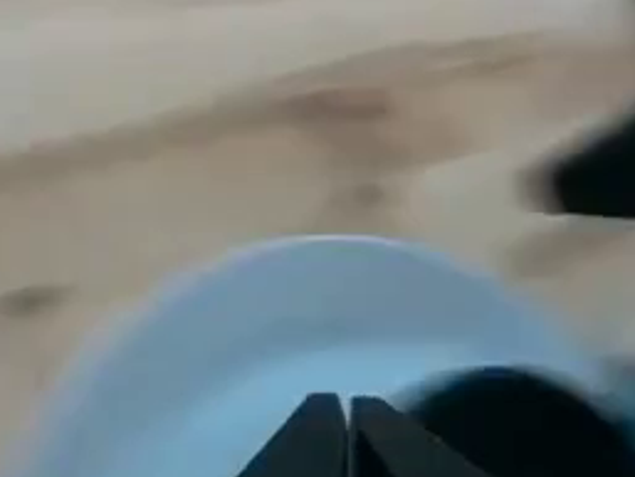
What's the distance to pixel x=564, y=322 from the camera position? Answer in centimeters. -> 35.9 cm
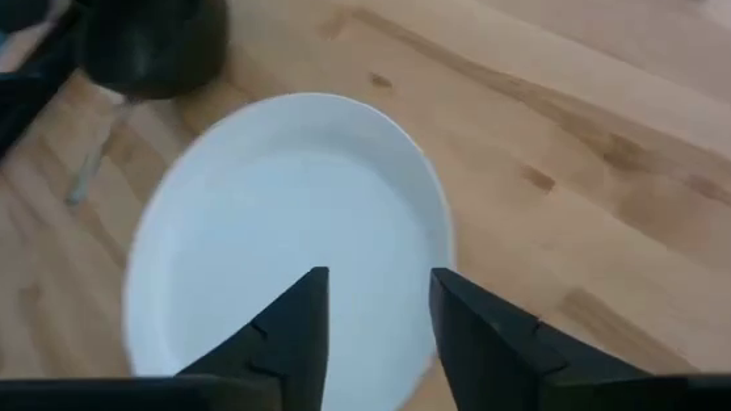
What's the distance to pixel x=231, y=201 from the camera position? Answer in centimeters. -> 35.4 cm
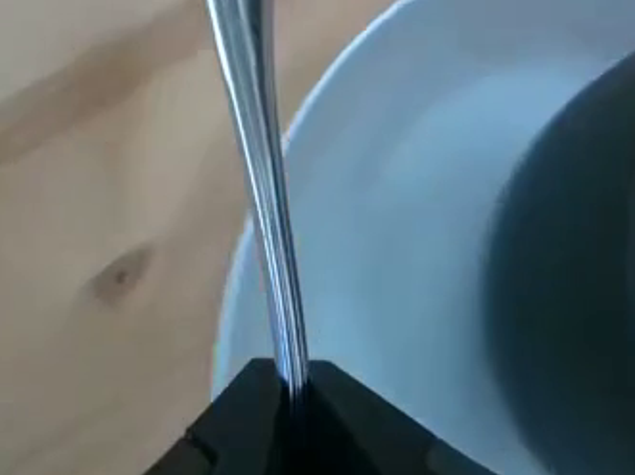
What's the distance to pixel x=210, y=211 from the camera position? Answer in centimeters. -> 16.2 cm
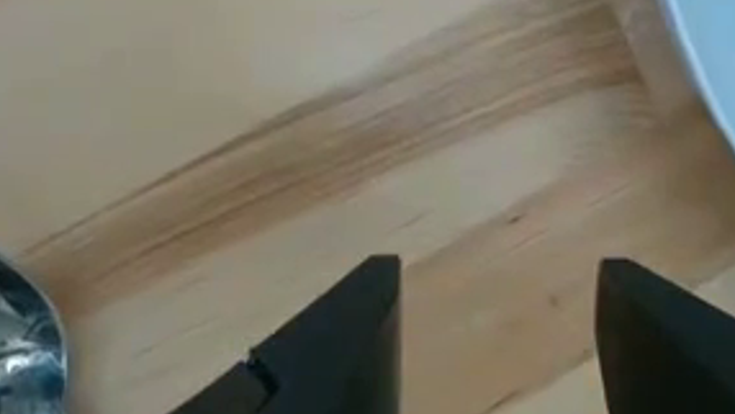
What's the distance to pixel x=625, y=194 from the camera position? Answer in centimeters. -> 19.6 cm
